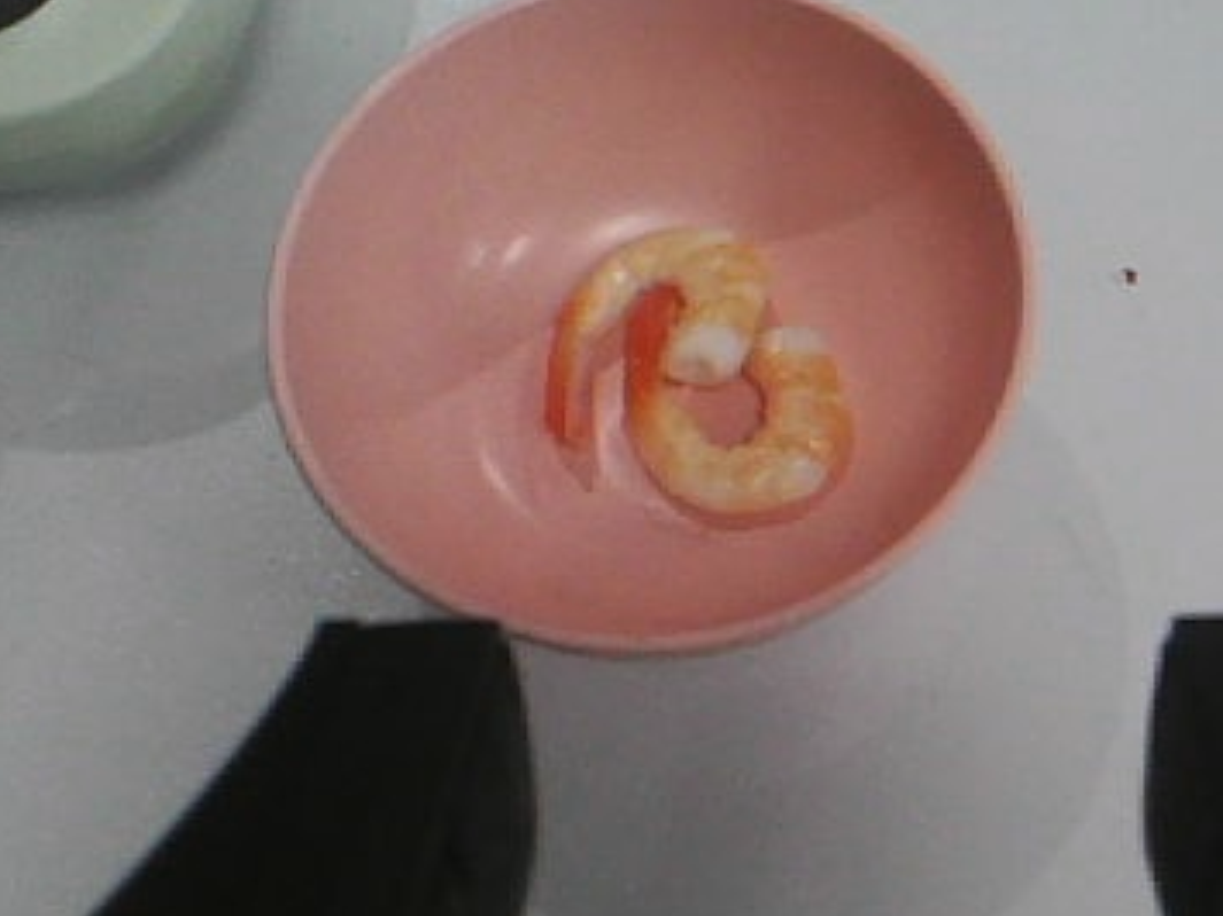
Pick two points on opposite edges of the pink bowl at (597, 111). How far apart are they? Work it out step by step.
Actual size ≈ 13.2 cm
Edge pixels: (270, 311), (1028, 311)
Apparent size = 1028 - 270 = 758 px
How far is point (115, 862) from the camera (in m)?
0.309
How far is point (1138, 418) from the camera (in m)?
0.348
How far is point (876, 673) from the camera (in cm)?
32.4
